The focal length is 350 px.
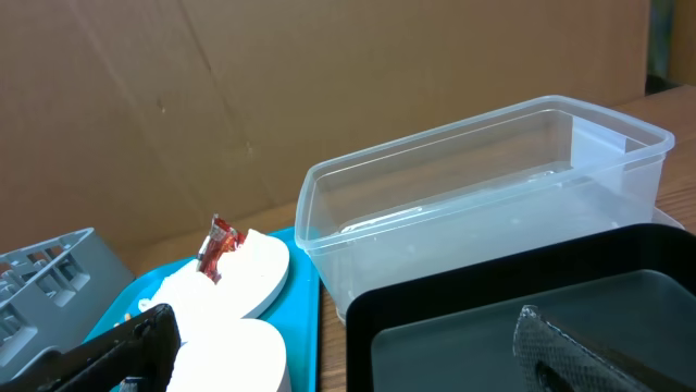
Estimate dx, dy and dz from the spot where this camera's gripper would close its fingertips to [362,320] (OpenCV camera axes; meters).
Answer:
(0.016, 0.075, 0.213)

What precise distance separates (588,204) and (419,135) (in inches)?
7.80

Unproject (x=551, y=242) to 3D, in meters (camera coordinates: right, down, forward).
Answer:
(0.190, 0.044, 0.321)

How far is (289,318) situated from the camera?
14.70 inches

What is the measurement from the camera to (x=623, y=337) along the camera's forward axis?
249 mm

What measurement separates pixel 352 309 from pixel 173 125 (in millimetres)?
449

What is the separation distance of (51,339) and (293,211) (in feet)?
1.160

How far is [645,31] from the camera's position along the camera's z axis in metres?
0.542

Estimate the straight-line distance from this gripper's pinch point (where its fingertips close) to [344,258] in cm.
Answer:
20.7

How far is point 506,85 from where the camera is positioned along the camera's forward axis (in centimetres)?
56.9

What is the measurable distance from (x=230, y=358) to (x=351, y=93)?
411mm

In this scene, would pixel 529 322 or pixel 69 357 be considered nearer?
pixel 69 357

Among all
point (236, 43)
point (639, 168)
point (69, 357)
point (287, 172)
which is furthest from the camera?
point (287, 172)

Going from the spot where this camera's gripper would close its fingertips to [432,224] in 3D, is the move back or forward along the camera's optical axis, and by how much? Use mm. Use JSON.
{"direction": "forward", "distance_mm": 202}

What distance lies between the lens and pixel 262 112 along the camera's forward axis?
1.874 ft

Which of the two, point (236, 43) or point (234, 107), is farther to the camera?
point (234, 107)

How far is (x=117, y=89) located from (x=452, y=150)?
51.3 centimetres

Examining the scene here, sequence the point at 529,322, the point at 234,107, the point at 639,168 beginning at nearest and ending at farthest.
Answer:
the point at 529,322
the point at 639,168
the point at 234,107

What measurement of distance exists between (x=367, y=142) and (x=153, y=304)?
1.285 feet

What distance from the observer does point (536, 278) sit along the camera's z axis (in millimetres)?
300

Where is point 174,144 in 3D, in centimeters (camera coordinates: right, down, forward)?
(-28.4, -8.4, 58.6)

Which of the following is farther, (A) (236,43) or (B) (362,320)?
(A) (236,43)

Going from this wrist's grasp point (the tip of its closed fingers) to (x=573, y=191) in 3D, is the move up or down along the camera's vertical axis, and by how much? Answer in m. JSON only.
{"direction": "up", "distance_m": 0.038}

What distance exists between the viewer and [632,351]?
0.238 metres

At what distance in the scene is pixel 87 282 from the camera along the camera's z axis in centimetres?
48.3

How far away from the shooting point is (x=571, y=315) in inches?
10.85

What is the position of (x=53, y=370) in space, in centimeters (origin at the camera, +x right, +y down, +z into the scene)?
(-5.0, 3.0, 6.0)
